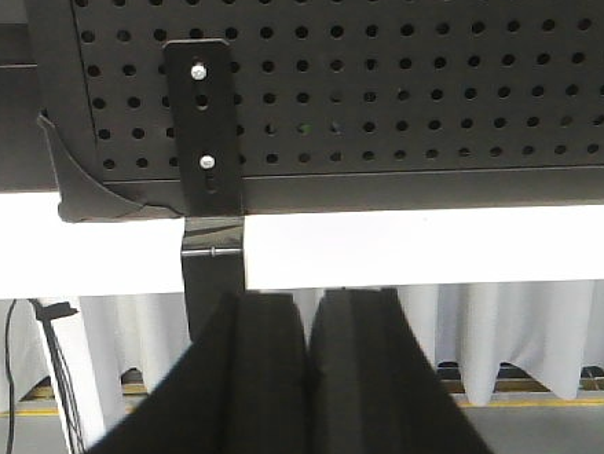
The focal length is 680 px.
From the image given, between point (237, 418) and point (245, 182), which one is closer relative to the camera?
point (237, 418)

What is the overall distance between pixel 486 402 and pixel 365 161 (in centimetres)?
112.9

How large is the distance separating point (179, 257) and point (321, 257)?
0.070m

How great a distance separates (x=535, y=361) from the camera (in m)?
1.356

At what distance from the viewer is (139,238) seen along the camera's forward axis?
35.2 cm

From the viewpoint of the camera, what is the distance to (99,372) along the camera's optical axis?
0.765 meters

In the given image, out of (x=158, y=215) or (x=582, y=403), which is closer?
(x=158, y=215)

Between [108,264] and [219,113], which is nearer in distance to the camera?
[219,113]

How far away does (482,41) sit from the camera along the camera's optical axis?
1.025ft

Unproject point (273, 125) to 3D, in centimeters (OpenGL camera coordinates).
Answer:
(-1.5, 5.1, -33.8)

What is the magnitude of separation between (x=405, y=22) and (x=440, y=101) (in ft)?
0.143

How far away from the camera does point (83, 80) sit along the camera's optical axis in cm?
31.6

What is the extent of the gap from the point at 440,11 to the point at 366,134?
69 millimetres

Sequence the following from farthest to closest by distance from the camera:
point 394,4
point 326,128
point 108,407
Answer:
point 108,407, point 326,128, point 394,4

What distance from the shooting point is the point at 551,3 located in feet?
0.992

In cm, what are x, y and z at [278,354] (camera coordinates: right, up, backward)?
(-0.3, -1.7, -9.6)

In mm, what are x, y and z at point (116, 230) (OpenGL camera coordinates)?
(-96, -2, -356)

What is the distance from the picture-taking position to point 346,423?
0.265ft

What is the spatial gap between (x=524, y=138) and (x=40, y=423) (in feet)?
4.002

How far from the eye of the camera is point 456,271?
0.350 meters

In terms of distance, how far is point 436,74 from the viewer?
1.053ft

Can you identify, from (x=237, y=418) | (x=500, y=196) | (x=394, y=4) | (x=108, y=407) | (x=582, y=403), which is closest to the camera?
(x=237, y=418)
